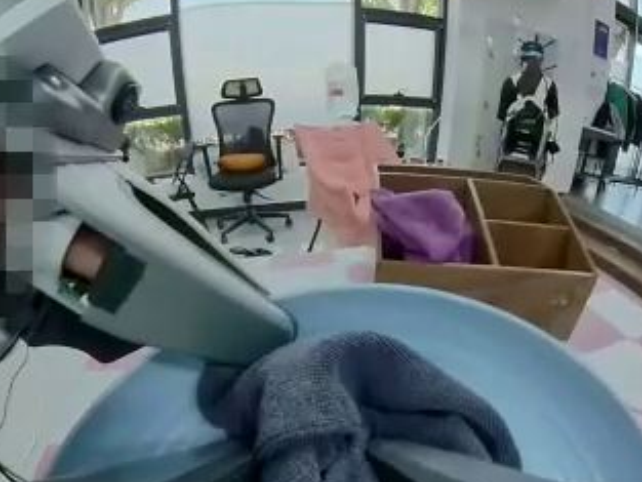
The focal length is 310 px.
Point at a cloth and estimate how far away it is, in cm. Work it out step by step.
Position in the image: (421, 226)
Opposite edges: (422, 191), (422, 261)
Size in the image = 261 − 191 = 70 px
True size ≈ 5.4 cm
Distance from the camera = focal length × true size / size in the image = 310 × 5.4 / 70 = 23.9 cm
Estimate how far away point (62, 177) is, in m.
0.062
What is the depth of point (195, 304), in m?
0.091
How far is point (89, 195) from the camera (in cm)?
6.7
